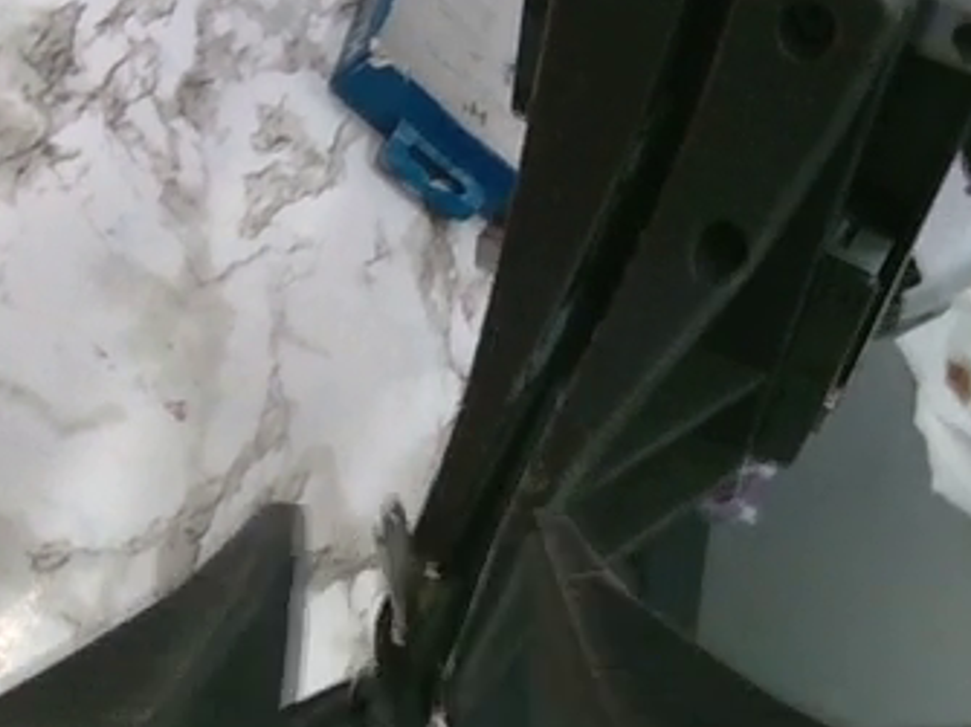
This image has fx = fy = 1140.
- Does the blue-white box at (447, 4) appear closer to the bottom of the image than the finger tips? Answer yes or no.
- no
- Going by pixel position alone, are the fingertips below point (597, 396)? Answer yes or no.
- yes
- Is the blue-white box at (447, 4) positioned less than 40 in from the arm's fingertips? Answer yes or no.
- yes
